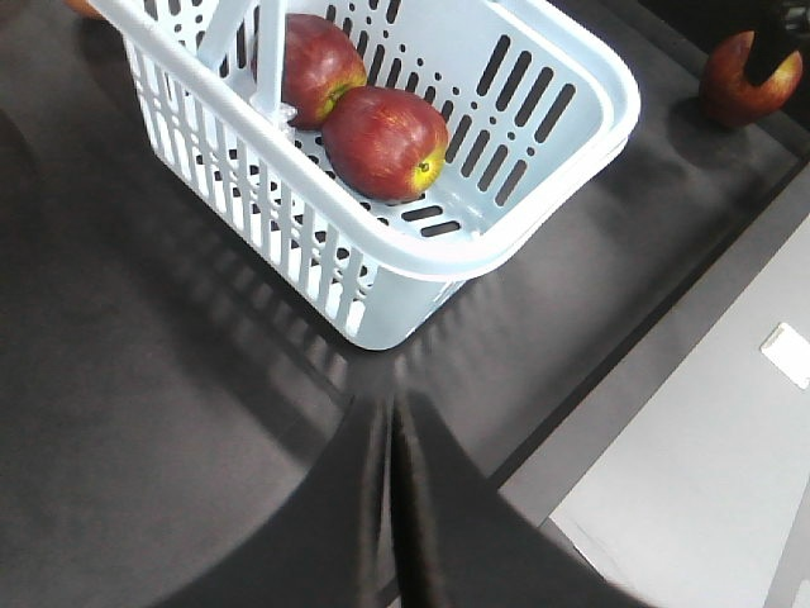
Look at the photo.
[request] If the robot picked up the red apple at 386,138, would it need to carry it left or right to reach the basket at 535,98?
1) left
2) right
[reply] 2
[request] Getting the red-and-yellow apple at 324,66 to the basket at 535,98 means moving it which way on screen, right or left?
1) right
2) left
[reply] 1
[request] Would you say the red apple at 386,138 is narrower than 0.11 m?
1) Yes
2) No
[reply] 1
